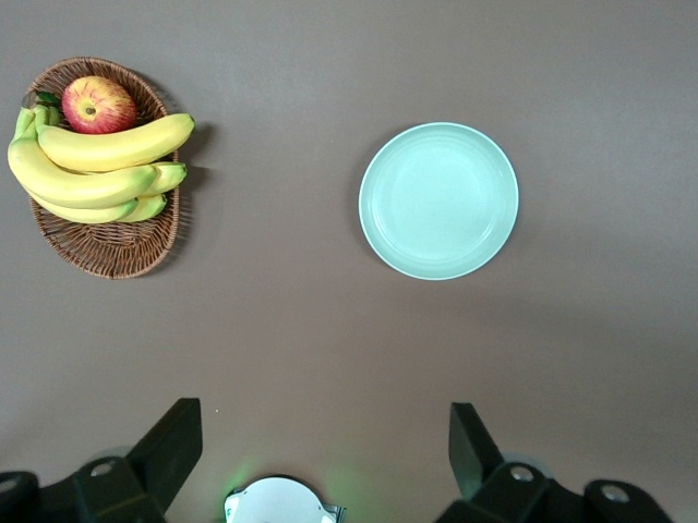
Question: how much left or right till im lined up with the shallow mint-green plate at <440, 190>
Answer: 123 millimeters to the right

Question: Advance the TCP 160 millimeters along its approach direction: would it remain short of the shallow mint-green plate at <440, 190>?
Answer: Yep

